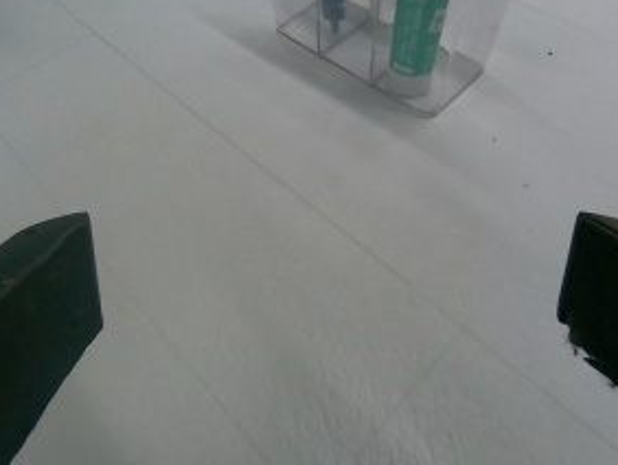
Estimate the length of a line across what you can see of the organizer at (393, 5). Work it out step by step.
Actual span ≈ 13.3 cm
Edges: (277, 27), (498, 27)
Apparent span = 498 - 277 = 221 px
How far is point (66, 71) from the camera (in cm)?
31.1
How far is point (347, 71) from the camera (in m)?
0.291
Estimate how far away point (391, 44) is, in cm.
24.7
